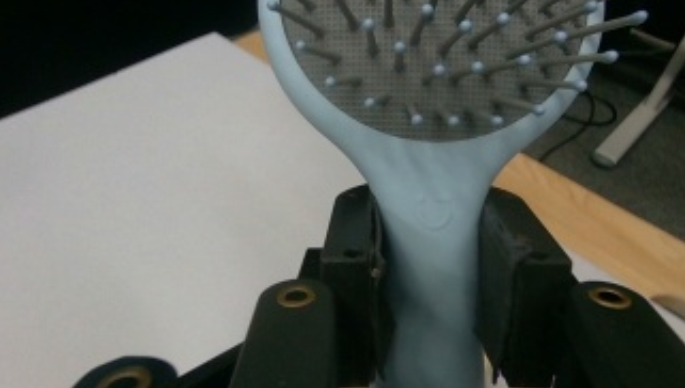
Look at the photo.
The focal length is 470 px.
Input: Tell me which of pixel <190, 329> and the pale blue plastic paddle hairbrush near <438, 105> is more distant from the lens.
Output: pixel <190, 329>
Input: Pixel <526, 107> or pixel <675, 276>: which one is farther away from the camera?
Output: pixel <675, 276>
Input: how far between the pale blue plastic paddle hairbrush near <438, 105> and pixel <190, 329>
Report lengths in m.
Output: approximately 0.279 meters
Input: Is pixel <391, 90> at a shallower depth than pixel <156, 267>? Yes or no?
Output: yes
